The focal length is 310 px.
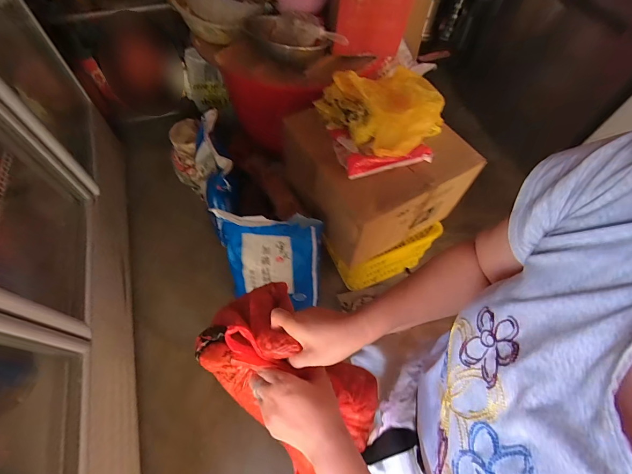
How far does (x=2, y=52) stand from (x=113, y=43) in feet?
1.496

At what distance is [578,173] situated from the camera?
0.245 metres

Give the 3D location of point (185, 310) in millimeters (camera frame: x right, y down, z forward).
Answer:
(-635, 359, 1498)

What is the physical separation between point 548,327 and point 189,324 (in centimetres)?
150.3

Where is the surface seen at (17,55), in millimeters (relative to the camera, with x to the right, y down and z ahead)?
(-1276, -776, 1318)

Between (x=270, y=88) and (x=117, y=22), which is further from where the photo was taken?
(x=117, y=22)

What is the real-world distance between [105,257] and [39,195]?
0.524m

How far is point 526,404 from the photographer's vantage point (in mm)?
213

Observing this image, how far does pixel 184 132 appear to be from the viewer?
5.092 ft

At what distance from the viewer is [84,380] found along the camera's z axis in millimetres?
936

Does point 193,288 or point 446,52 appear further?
point 446,52

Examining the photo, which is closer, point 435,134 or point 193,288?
point 435,134

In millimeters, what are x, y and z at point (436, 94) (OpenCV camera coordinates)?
(429, -507, 1098)

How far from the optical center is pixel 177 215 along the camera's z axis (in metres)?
2.105

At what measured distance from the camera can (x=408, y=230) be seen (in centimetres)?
124.5

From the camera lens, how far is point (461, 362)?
0.947ft

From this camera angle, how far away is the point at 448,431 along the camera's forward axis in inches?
10.85

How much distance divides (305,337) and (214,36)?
124.6 cm

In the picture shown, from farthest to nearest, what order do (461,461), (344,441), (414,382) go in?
(414,382), (344,441), (461,461)

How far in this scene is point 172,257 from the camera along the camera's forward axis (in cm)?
181.5

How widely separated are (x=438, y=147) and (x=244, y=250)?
0.791 m

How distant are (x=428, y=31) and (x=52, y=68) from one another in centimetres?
235.1

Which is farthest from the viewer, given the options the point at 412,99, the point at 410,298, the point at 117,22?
the point at 117,22
